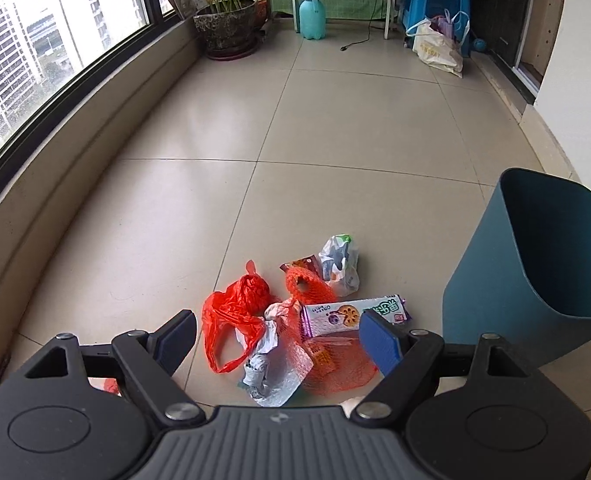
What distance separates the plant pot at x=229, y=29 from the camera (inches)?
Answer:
44.7 inches
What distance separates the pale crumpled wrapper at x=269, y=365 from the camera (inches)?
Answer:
19.1 inches
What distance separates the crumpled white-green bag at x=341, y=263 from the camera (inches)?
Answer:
23.1 inches
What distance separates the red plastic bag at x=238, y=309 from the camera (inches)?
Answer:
21.2 inches
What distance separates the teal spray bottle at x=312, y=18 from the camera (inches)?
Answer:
50.2 inches
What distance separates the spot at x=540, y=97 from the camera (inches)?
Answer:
30.5 inches
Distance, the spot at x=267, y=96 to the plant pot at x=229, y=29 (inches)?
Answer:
17.7 inches
